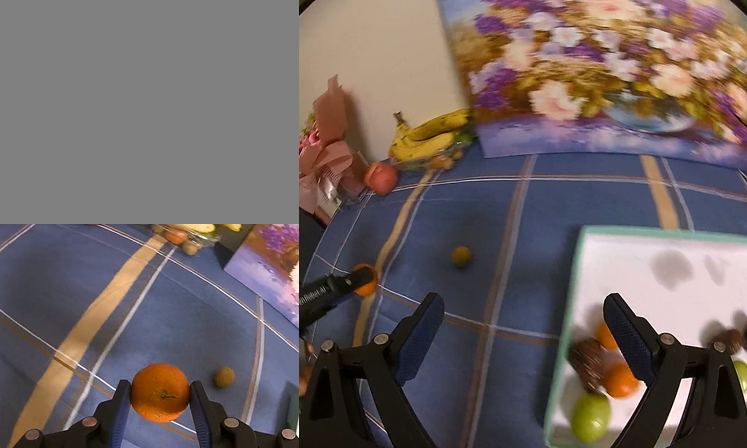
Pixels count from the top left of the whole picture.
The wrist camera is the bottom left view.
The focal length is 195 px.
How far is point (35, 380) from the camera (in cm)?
15.8
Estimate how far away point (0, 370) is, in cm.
14.7
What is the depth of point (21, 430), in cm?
13.1
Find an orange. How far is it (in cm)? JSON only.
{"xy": [159, 392], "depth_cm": 10.4}
